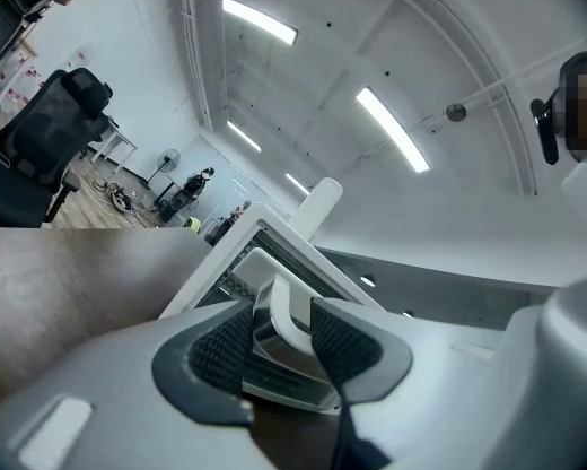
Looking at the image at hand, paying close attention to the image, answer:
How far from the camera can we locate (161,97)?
2296mm

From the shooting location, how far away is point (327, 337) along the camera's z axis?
0.283 ft

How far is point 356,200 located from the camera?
4.509m

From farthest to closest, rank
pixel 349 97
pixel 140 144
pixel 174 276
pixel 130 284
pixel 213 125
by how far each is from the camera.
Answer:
pixel 213 125 > pixel 140 144 > pixel 349 97 > pixel 174 276 > pixel 130 284

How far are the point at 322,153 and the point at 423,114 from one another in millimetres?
2417

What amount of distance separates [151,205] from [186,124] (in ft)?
8.109

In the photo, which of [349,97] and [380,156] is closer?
[349,97]

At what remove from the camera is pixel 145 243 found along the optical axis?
388 millimetres

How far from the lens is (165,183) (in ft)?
12.128

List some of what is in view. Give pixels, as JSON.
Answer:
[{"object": "handle", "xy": [280, 311]}]

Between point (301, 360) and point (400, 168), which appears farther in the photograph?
point (400, 168)

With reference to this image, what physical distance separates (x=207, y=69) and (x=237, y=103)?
1632mm

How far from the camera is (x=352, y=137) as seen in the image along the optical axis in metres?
2.903

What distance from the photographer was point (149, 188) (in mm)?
3527

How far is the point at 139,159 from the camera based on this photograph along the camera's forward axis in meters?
2.995

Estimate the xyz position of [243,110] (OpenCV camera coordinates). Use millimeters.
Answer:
(-1397, -3550, 3989)

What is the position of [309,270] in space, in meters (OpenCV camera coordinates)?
(0.023, 0.050, 0.236)

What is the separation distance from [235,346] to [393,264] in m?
3.266
